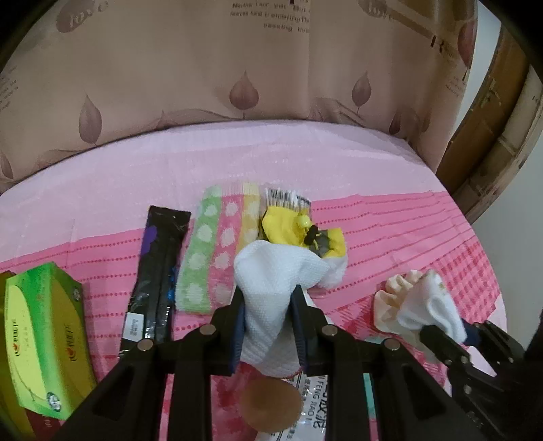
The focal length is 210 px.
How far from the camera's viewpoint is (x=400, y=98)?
363mm

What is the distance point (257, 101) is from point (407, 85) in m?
0.39

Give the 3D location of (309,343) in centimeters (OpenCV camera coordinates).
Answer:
(1.6, 4.3, 7.2)

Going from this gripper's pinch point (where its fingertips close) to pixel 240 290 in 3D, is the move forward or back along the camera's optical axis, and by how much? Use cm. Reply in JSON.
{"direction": "back", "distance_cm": 2.4}

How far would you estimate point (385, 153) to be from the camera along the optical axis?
38.3 centimetres

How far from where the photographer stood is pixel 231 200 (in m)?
0.19

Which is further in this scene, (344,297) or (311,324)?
(344,297)

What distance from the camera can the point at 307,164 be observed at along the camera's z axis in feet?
0.99

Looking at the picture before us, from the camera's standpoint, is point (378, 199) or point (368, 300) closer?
point (368, 300)

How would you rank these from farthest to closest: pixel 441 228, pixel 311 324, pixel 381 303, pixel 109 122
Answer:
1. pixel 441 228
2. pixel 109 122
3. pixel 381 303
4. pixel 311 324

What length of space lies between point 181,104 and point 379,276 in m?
0.38

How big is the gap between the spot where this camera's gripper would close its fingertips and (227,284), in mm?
37

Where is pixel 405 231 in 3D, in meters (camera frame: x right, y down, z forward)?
(0.203, -0.002, 0.262)

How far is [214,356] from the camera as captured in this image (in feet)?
0.22

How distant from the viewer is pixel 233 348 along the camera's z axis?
7.0cm

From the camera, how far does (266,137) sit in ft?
1.06

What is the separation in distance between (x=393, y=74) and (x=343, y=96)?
15.4 cm

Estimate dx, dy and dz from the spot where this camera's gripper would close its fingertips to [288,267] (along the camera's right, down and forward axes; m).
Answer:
(0.011, -0.016, -0.022)

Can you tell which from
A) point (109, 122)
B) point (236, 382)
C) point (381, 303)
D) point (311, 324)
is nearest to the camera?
point (311, 324)

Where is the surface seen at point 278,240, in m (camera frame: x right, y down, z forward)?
(0.008, 0.006, 0.174)

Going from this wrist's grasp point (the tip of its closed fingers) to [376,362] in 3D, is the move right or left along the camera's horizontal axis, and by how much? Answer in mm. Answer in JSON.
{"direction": "right", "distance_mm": 43}

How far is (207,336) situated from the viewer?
72mm

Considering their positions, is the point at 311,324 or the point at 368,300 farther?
the point at 368,300

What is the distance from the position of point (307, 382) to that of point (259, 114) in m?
0.40

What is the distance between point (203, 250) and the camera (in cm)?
16.7

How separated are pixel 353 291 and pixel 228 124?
0.33 metres

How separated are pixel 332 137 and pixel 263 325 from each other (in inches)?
14.68
